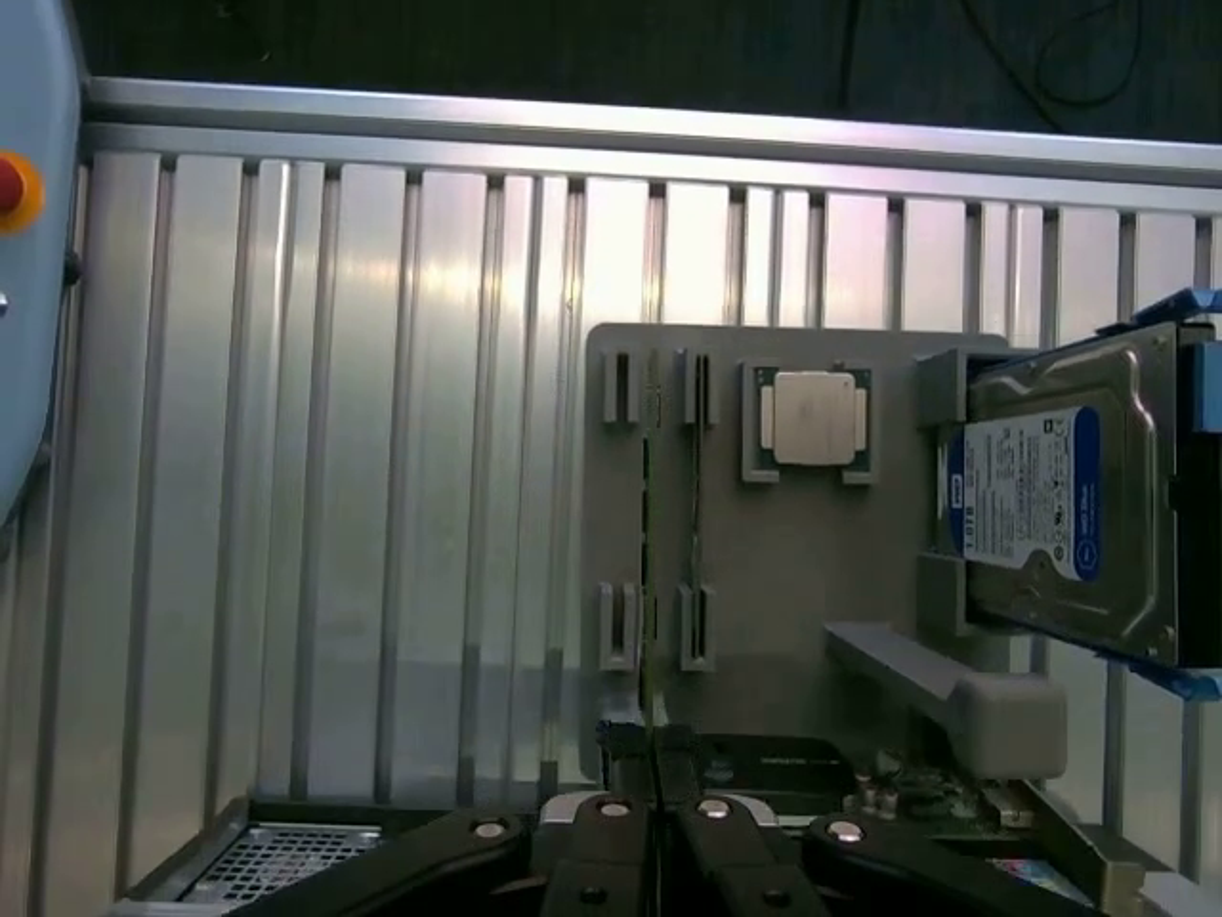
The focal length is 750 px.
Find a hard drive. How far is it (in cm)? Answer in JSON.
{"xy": [1079, 472], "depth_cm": 25.4}
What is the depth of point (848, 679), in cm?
35.8
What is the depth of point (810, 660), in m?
0.358
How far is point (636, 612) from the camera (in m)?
0.343
